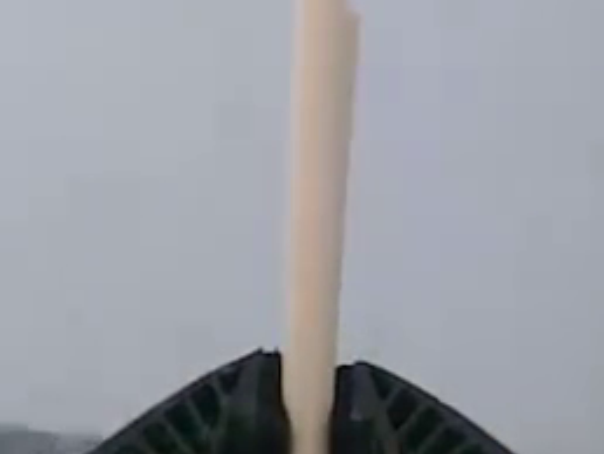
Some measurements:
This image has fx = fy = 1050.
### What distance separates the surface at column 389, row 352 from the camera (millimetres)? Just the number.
410

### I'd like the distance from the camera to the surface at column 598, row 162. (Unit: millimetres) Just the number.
365

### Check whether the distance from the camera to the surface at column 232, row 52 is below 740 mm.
yes

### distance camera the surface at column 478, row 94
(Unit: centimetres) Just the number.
36.2

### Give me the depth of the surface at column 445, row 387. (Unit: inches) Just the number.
16.3

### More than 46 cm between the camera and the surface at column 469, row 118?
no

